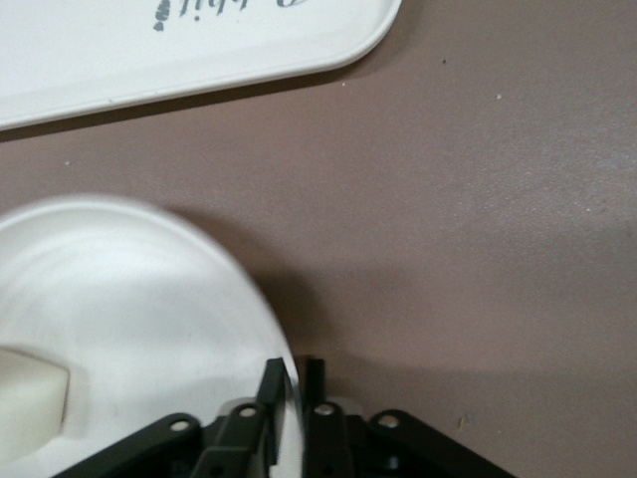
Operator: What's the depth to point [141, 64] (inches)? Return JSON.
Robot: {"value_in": 7.1}
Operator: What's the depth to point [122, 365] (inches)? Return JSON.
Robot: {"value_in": 7.1}
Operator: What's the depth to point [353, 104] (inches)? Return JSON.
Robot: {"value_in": 6.5}
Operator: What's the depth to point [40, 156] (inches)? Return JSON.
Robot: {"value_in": 7.7}
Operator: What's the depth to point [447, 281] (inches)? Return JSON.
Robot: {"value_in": 6.2}
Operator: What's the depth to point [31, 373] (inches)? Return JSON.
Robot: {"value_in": 7.0}
